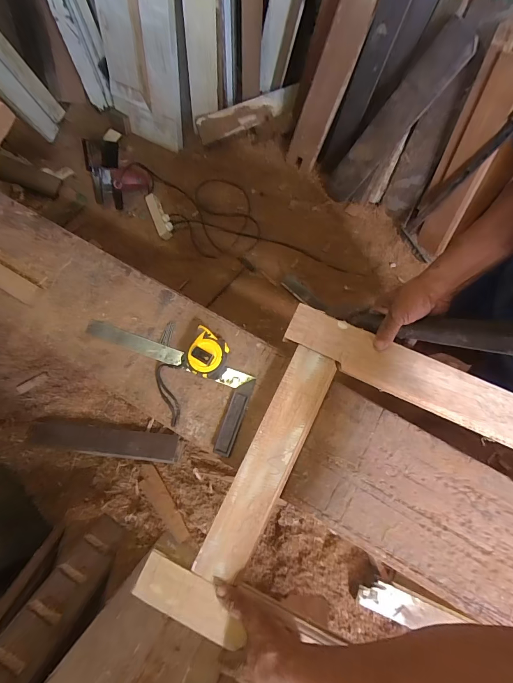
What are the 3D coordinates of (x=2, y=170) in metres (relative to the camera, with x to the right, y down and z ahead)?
(-1.007, -0.680, 1.288)

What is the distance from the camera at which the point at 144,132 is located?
1.403 m

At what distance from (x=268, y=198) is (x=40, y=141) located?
3.223 feet

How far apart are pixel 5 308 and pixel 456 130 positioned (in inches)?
52.83

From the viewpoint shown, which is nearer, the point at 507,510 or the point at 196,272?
the point at 507,510

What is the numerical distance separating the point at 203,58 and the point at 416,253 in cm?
107.1

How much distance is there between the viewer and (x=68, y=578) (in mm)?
702

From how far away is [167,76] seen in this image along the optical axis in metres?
1.201

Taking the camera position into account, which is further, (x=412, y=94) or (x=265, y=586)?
(x=412, y=94)

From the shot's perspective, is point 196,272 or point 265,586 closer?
point 265,586

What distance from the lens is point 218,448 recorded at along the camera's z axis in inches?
19.85

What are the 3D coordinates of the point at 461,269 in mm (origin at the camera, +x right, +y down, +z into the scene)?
(272, -96, 431)

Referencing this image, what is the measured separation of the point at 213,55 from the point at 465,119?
2.976 ft

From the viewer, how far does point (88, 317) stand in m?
0.561

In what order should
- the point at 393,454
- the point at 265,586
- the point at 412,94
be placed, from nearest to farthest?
1. the point at 393,454
2. the point at 265,586
3. the point at 412,94

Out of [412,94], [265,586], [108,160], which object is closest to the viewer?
[265,586]

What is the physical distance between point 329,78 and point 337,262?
0.687m

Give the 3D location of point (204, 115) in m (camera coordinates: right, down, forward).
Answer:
(-0.218, -0.948, 1.363)

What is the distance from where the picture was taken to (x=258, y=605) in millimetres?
435

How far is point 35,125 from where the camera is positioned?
1.359m

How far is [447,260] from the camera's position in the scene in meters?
0.432

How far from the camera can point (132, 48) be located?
3.758 feet

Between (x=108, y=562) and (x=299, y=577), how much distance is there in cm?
48.0
